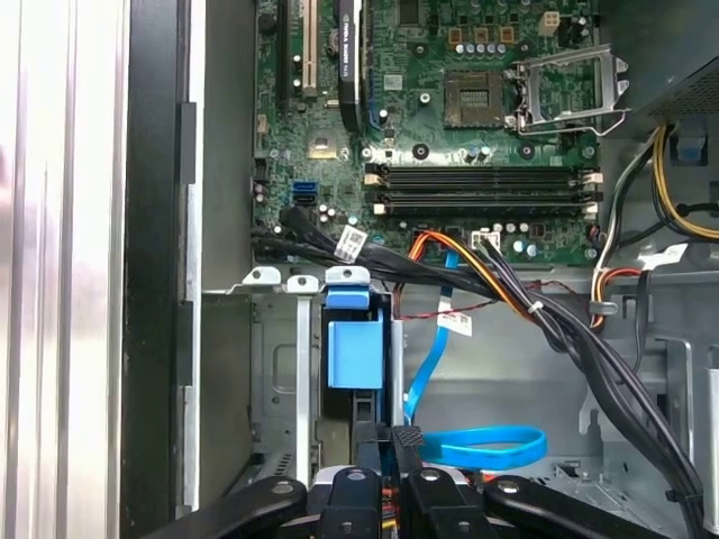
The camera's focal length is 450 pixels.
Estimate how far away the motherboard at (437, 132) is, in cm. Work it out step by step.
Physical size ~ 24.0 cm
Edges: (255, 132), (594, 132)
Size in pixels = 594 - 255 = 339 px
Distance from the camera = focal length * physical size / size in pixels = 450 * 24.0 / 339 = 31.9 cm
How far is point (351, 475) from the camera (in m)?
0.116
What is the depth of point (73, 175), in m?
0.349
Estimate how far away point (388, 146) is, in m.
0.319
